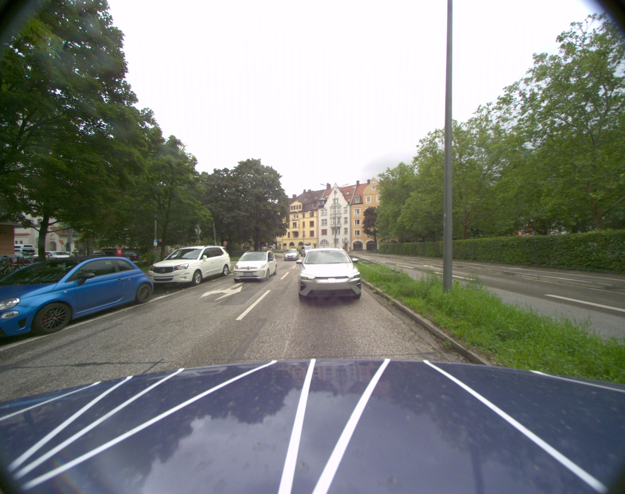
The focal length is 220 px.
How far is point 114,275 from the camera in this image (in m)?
5.84

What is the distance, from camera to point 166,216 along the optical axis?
56.1 ft

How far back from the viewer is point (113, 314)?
19.9 ft

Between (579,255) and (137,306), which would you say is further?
(579,255)

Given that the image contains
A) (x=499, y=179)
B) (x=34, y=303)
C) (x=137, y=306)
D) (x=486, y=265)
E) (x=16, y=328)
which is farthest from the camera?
(x=499, y=179)

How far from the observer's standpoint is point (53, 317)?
4.33 metres

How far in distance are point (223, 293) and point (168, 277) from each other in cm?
242

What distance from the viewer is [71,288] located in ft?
15.5

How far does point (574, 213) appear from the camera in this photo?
1597cm

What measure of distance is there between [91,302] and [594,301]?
44.1 feet

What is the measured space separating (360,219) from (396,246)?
3855 cm

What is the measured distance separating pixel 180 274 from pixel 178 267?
0.36 meters

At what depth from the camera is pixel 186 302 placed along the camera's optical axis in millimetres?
7220

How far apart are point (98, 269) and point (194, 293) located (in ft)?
9.65

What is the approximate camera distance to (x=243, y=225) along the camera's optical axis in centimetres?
3124

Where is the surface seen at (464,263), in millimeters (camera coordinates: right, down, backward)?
(12345, 1128, -18003)

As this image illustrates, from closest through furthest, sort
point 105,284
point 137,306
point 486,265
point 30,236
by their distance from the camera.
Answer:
point 105,284, point 137,306, point 486,265, point 30,236

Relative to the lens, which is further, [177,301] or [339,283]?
[177,301]

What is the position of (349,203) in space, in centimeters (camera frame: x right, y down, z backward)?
(1212, -1532, -7358)

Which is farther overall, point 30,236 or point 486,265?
point 30,236

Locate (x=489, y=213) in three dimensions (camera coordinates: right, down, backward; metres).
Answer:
(19.38, -3.91, -24.16)

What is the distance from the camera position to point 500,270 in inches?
525

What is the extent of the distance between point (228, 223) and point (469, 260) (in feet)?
93.6
